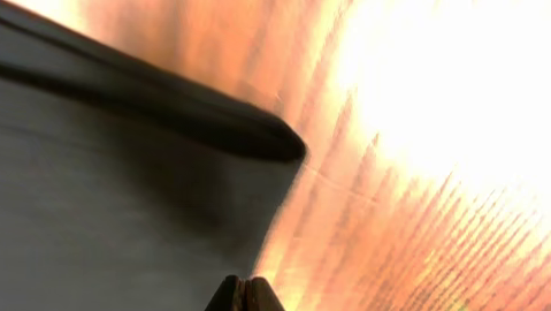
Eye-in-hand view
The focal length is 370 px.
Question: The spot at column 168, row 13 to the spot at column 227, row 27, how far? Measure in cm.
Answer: 1.6

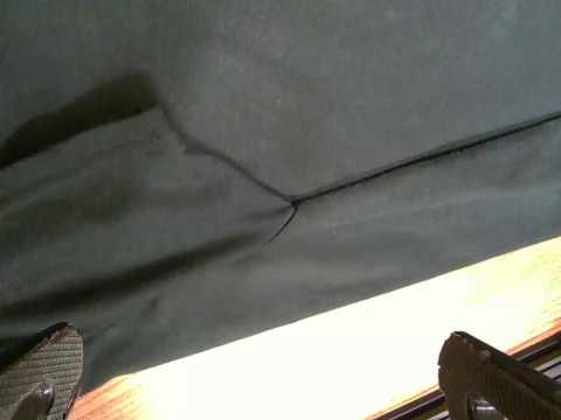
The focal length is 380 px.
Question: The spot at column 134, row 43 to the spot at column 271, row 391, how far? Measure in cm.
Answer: 24.5

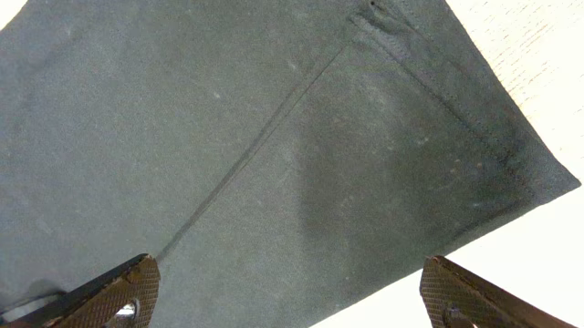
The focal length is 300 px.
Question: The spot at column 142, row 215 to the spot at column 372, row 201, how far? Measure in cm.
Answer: 19.7

